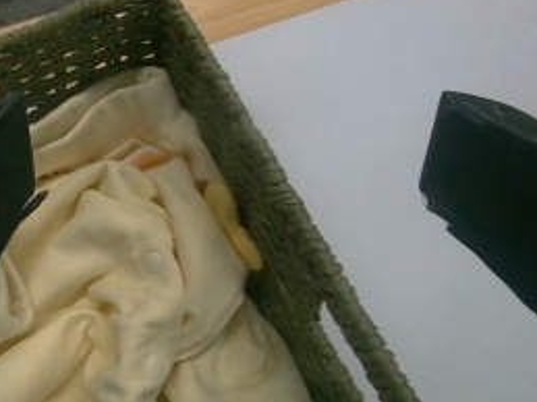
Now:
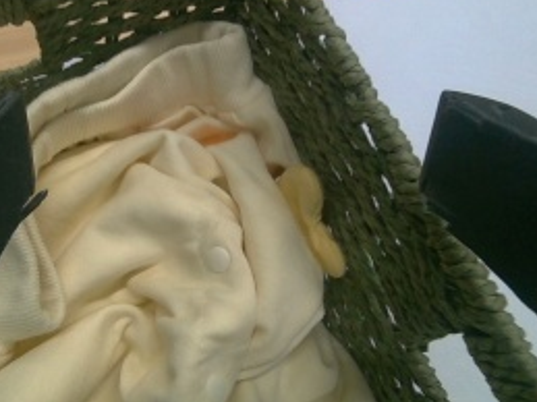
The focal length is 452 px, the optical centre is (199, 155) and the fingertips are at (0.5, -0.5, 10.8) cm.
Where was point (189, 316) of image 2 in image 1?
[131, 310]
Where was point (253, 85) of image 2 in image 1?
[180, 117]
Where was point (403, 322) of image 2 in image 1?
[297, 298]
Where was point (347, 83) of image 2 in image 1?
[230, 114]
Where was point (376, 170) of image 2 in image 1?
[259, 179]
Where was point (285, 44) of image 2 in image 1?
[194, 83]
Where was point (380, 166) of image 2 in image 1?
[260, 175]
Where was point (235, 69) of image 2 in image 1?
[162, 105]
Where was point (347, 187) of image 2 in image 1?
[250, 194]
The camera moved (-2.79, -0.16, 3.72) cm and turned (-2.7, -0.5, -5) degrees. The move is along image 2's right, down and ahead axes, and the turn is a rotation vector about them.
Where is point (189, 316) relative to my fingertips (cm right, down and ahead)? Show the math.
Same point in image 1: (131, 310)
Lens distortion: small
With the camera's turn undone = (131, 310) rotated by (2.7, 0.5, 5) degrees = (124, 280)
Disparity in x = 124 - 189 = -65 px
Pixels from centre = 124 - 199 = -75 px
Depth = (focal length * move right - pixels from centre * move ahead) / disparity = (452 * (-2.79) - (-75) * 3.72) / (-65) = (-1261.08 - (-279)) / (-65) = -982.08 / (-65) = 15.1 cm
Right of the camera = (x - centre x) * depth / focal length = (189 - 199) * 15.1 / 452 = -0.3 cm
Down from the camera = (y - centre y) * depth / focal length = (316 - 155) * 15.1 / 452 = 5.4 cm
From the fingertips = (right, down, depth) - fingertips = (-0.3, 5.4, 15.1) - (0.5, -0.5, 10.8) = (-0.8, 5.9, 4.3) cm
Would closing now pinch that exact spot? no
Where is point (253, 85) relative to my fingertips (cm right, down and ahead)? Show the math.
Same point in image 1: (180, 117)
Lens distortion: small
With the camera's turn undone = (180, 117) rotated by (2.7, 0.5, 5) degrees = (188, 94)
Disparity in x = 188 - 253 = -65 px
Pixels from centre = 188 - 199 = -11 px
Depth = (focal length * move right - pixels from centre * move ahead) / disparity = (452 * (-2.79) - (-11) * 3.72) / (-65) = (-1261.08 - (-40.92)) / (-65) = -1220.16 / (-65) = 18.8 cm
Right of the camera = (x - centre x) * depth / focal length = (253 - 199) * 18.8 / 452 = 2.2 cm
Down from the camera = (y - centre y) * depth / focal length = (85 - 155) * 18.8 / 452 = -2.9 cm
From the fingertips = (right, down, depth) - fingertips = (2.2, -2.9, 18.8) - (0.5, -0.5, 10.8) = (1.7, -2.4, 8.0) cm
Would closing now pinch that exact spot? no
